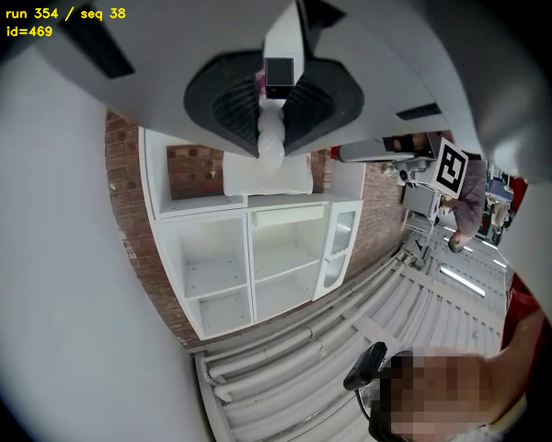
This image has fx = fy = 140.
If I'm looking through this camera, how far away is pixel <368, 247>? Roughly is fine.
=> The camera is separated from pixel <368, 247> by 181 centimeters.
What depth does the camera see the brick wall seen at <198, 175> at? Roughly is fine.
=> The depth of the brick wall seen at <198, 175> is 61 centimeters.
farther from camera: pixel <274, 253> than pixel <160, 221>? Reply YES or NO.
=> YES
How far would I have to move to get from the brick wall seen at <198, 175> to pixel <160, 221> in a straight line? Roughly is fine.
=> distance from the brick wall seen at <198, 175> to pixel <160, 221> is roughly 36 centimeters
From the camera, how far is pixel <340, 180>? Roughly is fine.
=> Looking through the camera, pixel <340, 180> is about 87 centimeters away.
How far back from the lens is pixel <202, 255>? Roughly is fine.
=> Pixel <202, 255> lies at roughly 66 centimeters from the camera.
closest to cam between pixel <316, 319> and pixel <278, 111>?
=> The nearer to the camera, of pixel <316, 319> and pixel <278, 111>, is pixel <278, 111>.
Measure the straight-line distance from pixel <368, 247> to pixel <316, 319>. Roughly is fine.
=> Between pixel <368, 247> and pixel <316, 319>, the distance is 124 centimeters.
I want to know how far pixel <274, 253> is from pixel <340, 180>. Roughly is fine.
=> The 3D distance between pixel <274, 253> and pixel <340, 180> comes to 65 centimeters.
